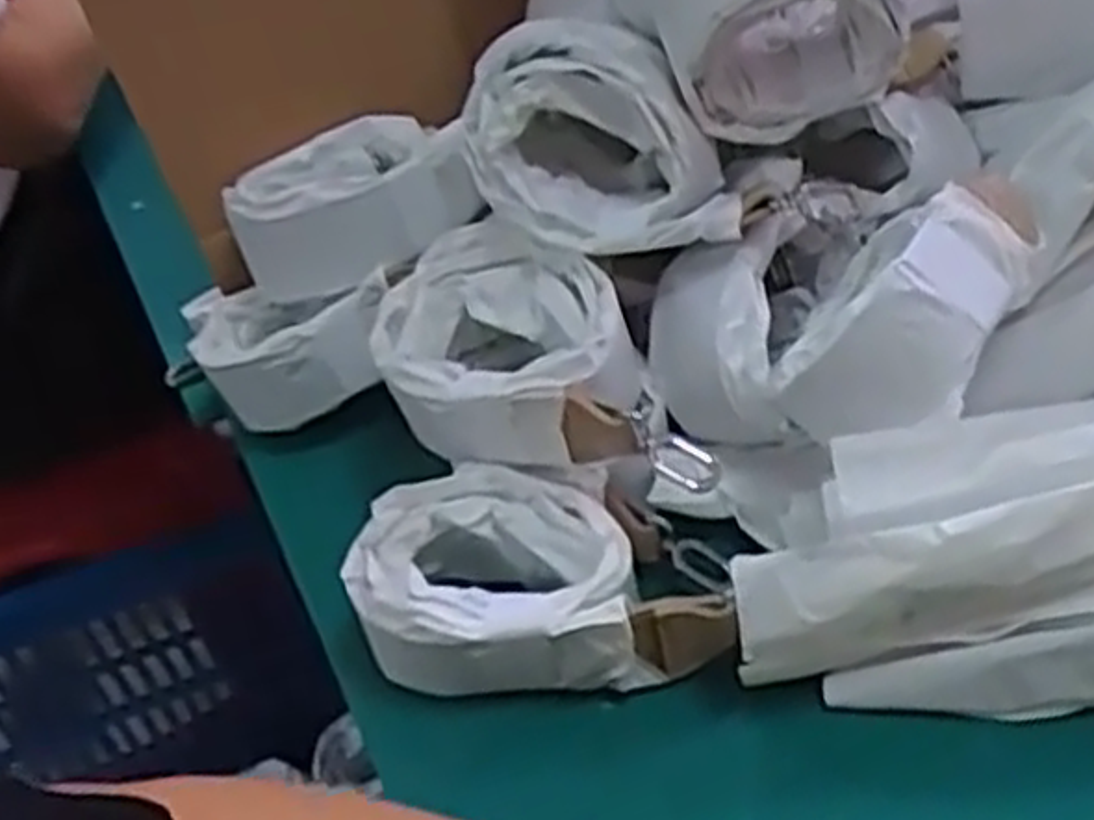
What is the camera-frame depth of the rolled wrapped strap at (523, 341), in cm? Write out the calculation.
Edge pixels: (370, 351), (638, 353)
Actual size parallel to the image plane ≈ 10.9 cm
Apparent size = √((638 - 370)² + (353 - 351)²) = 268 px
Focal length ≈ 1280 px
Depth = focal length × actual size / apparent size = 1280 × 10.9 / 268 = 52.1 cm
